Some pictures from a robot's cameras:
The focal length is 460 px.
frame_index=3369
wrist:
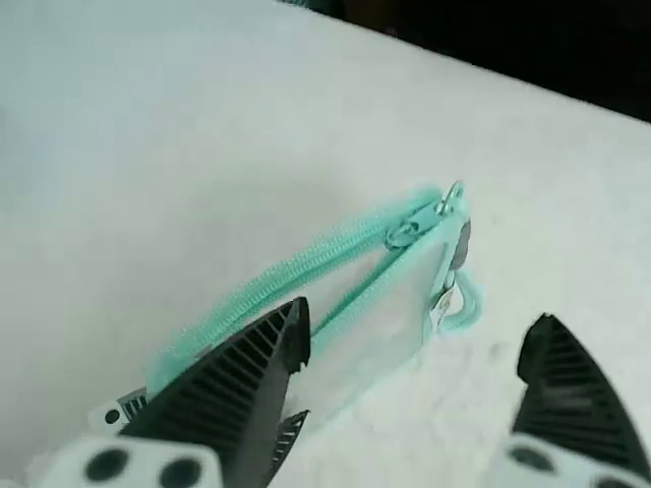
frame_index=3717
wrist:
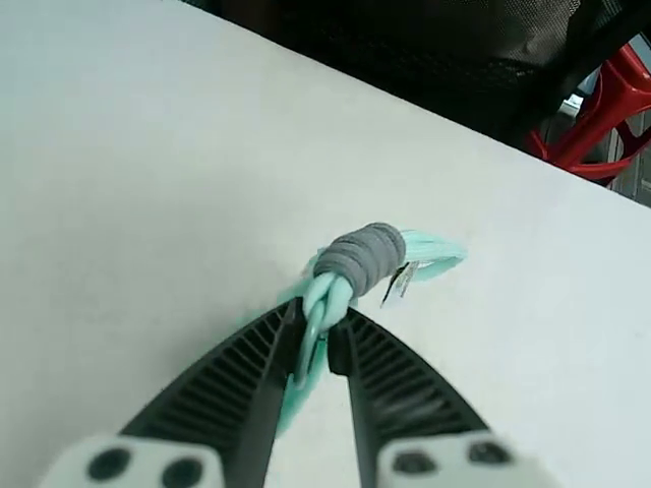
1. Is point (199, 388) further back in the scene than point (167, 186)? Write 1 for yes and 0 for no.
0
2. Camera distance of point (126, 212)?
38.2 cm
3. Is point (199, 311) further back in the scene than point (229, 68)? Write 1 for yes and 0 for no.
0
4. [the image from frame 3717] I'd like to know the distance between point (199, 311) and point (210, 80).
22.5 cm
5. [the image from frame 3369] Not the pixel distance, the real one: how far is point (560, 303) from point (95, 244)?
37.4 cm
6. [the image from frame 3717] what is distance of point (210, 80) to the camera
44.5 cm
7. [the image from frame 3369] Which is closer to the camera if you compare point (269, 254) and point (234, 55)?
point (269, 254)
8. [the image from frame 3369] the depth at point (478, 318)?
34.4 cm
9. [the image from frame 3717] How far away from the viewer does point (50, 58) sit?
42.6 cm
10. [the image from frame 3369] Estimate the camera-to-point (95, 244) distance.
39.2 cm
